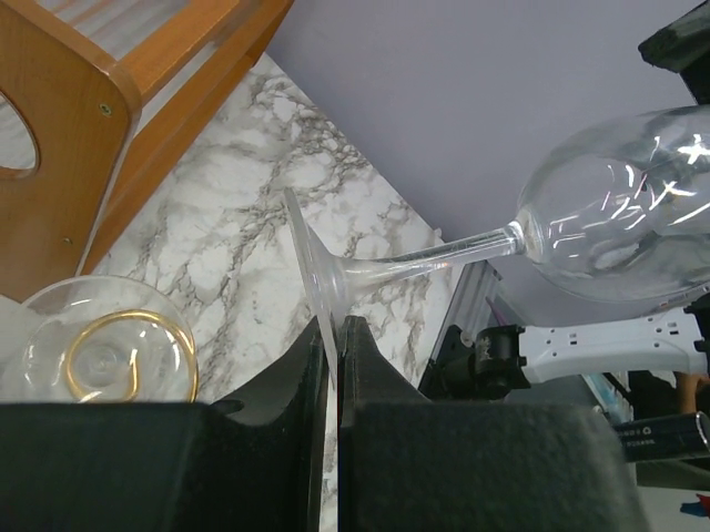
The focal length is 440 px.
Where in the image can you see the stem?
(433,258)

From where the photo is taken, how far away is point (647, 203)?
136 mm

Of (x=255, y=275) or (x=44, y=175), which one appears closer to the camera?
(x=44, y=175)

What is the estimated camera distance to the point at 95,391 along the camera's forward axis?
0.164 metres

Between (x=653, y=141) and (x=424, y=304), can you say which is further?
(x=424, y=304)

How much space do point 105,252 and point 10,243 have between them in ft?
0.419

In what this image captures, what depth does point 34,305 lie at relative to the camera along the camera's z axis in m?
0.161

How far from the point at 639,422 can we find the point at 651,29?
0.546 m

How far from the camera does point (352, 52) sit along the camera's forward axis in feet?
2.405

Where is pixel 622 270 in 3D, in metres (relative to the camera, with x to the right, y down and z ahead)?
(0.086, 0.000, 0.141)

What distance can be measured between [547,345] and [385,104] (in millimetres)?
486

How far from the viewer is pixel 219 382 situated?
468 millimetres

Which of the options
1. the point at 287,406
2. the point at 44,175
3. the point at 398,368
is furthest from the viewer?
the point at 398,368

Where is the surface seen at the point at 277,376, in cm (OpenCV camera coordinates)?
(-1.7, 2.2, 9.2)

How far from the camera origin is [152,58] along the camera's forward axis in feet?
0.699

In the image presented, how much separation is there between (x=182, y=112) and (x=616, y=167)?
35.3 cm

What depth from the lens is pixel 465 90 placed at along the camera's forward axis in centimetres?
70.3

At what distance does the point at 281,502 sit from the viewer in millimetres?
58
